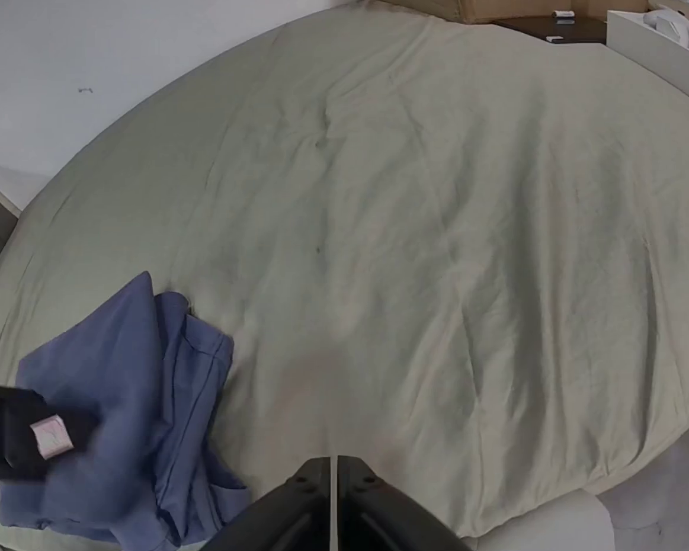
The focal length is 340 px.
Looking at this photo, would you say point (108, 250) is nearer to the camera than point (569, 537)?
No.
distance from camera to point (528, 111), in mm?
262
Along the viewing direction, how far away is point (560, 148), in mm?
224
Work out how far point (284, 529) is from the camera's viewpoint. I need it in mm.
58
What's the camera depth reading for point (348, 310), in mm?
193
